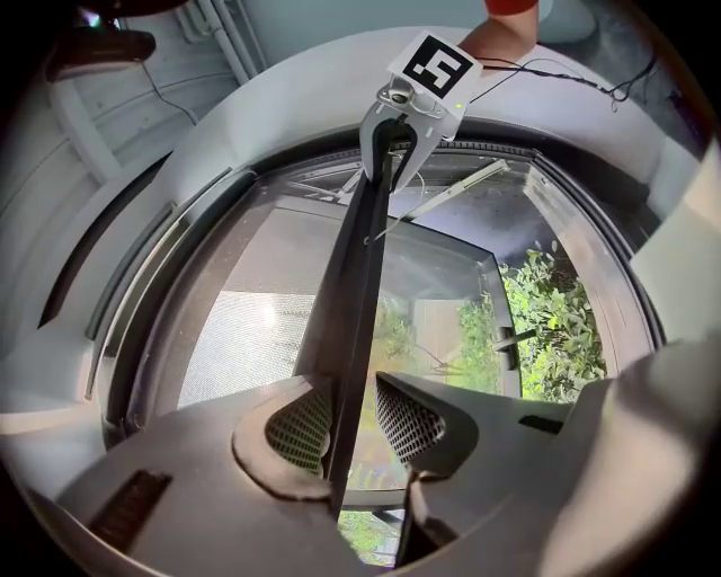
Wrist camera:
For my depth test, please say which of pixel (479,241) and pixel (414,154) is the farther object. pixel (479,241)
Find the distance between pixel (305,295) and the camera. I need it in centimeters. A rough figure will do. Spell it out. thirty-six centimetres
Tell me how far into the scene pixel (293,213) sits, measured from the camera. I need it in centimeters. A rough figure will do. Spell it out. forty-eight centimetres
Determine the distance from pixel (412,343) to pixel (501,373). I need it in centimeters. A rough figure will do. Spell it out. twenty-eight centimetres
How far apart are pixel (288,259) and pixel (293,213) in real space, point to point in centimeters? A rough figure will do. Spell it out. eighteen centimetres
